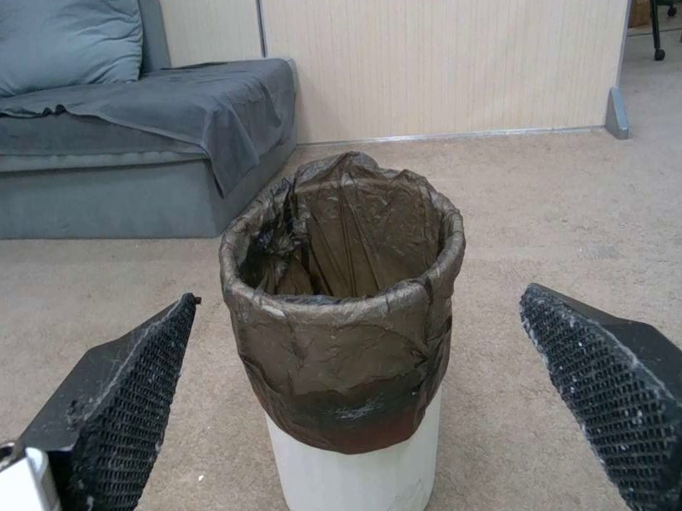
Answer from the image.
### Need depth of point column 606, row 167 from the camera. Measure in centimetres. Tell me briefly.
About 115.1 centimetres.

### Which would the camera see as farther away: point column 437, row 213 or point column 405, row 27? Answer in a sentence.
Point column 405, row 27 is further.

### Tell me if point column 32, row 49 is beyond 200 centimetres from the camera. Return a boolean.
false

